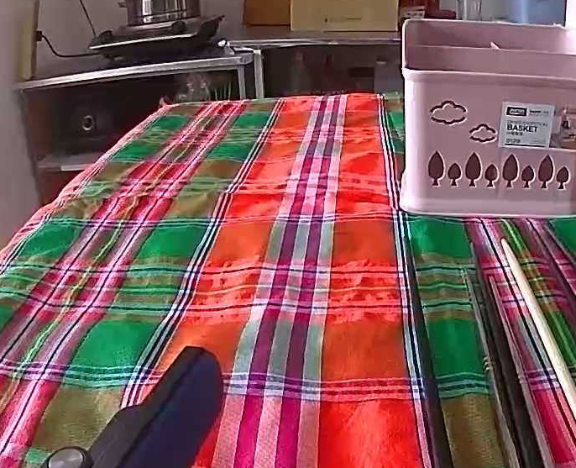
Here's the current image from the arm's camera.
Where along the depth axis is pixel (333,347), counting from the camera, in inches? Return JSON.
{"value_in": 10.1}
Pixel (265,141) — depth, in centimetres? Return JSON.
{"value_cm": 55.7}
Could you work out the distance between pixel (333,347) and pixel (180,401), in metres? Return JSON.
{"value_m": 0.169}
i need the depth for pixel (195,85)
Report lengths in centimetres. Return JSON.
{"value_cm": 137.7}
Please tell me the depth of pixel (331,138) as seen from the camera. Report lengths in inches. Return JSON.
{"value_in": 21.9}
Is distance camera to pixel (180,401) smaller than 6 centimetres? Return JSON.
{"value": false}
